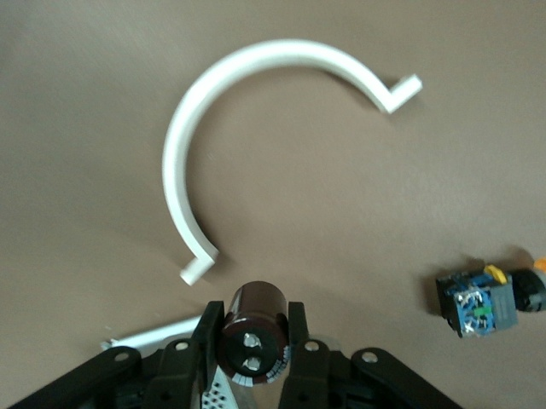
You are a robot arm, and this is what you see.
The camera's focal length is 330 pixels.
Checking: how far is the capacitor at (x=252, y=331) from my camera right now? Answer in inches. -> Around 5.2in.
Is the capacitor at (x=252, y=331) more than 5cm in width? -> Nope.
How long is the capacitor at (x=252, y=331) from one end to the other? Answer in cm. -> Around 4.5cm.
